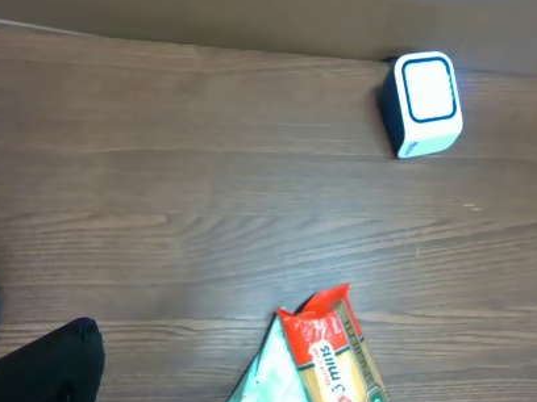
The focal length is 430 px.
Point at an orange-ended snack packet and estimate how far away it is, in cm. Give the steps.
Position in the image: (333, 359)
Endpoints: (301, 380), (370, 355)
Apparent span = √((370 - 301)² + (380 - 355)²) = 73 px
Actual span ≈ 8.3 cm
Depth = focal length × actual span / apparent span = 430 × 8.3 / 73 = 48.9 cm
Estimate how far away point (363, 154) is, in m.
0.604
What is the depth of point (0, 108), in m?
0.523
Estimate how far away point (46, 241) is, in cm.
48.2
